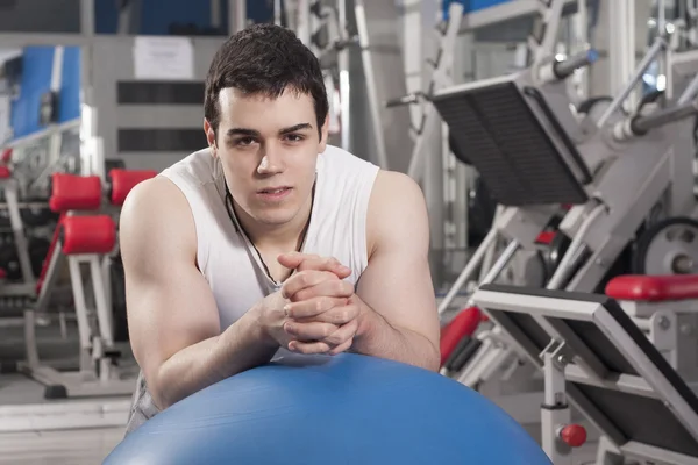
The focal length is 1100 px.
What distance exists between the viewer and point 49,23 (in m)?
6.97

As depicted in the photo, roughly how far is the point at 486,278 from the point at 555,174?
46 cm

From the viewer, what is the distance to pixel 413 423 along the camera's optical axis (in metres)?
1.27

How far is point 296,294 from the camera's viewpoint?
136cm

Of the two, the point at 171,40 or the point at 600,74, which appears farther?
the point at 171,40

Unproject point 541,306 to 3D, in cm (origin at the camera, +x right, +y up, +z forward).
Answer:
(42, -16, 240)

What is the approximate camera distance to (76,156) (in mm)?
8047

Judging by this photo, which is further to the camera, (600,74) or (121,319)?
(121,319)

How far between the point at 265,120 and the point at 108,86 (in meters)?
5.41

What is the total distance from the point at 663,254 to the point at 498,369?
2.09 feet

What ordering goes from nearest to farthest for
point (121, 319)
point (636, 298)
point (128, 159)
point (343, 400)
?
point (343, 400) → point (636, 298) → point (121, 319) → point (128, 159)

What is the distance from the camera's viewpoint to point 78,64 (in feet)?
25.7

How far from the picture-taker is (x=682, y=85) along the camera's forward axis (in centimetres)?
380

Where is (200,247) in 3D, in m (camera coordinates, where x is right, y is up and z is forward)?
(-0.23, -0.02, 1.66)

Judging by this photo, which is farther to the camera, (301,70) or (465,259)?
(465,259)

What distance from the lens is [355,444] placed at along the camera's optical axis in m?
1.23

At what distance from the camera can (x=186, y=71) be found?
21.9 ft

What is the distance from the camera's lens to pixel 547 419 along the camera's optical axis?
242 cm

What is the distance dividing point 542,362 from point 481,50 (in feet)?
12.1

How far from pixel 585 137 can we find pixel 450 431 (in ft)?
8.06

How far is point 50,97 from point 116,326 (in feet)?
10.0

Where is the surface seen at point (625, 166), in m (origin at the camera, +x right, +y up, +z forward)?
(0.89, 0.21, 3.54)

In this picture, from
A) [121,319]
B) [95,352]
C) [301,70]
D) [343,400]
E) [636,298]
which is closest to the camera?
[343,400]
